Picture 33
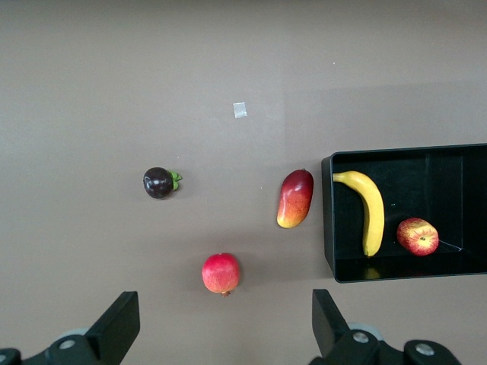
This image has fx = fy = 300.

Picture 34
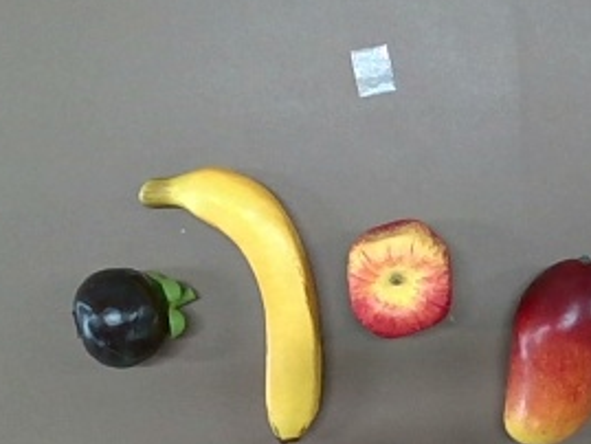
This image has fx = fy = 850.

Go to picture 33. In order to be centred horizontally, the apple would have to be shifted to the left.
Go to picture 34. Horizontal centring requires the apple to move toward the left.
